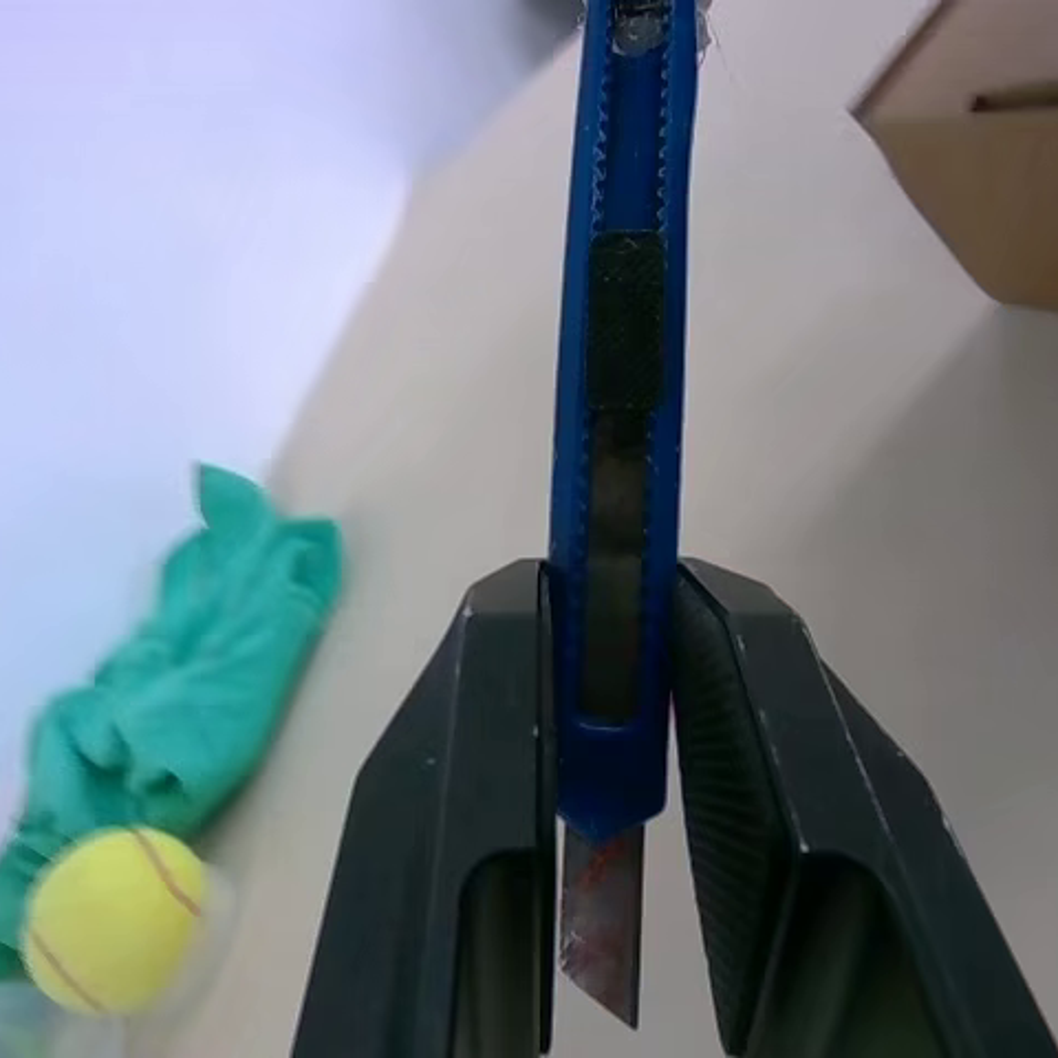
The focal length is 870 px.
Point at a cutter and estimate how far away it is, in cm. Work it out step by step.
Pixel: (620, 375)
Endpoints: (552, 508), (678, 514)
Size in the image = √((678 − 552)² + (514 − 508)²) = 126 px
Real size ≈ 1.3 cm
Depth = focal length × real size ÷ size in the image = 870 × 1.3 ÷ 126 = 9.0 cm
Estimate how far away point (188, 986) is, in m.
0.329
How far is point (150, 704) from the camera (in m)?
0.390
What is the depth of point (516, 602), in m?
0.079
